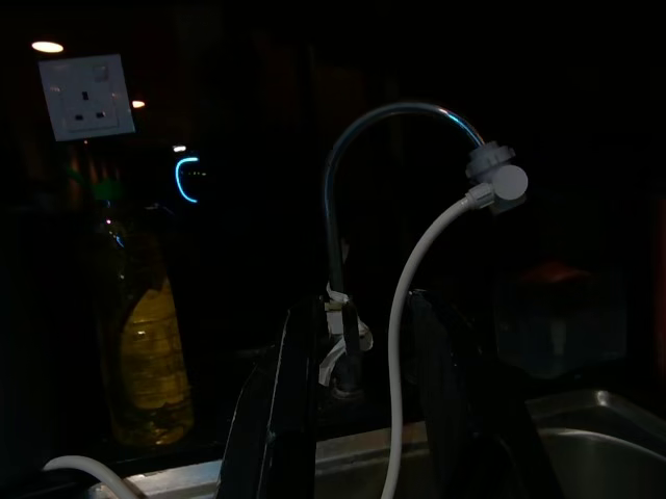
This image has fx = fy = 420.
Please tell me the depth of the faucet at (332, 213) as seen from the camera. 41.0 centimeters
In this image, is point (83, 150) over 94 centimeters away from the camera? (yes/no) No
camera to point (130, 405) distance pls 41.0 centimeters
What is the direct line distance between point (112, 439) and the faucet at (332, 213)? 31.8 centimeters
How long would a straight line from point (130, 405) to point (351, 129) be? 34.4 centimeters
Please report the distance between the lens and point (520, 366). 46.0 centimeters
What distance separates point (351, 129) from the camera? 38.2 centimeters
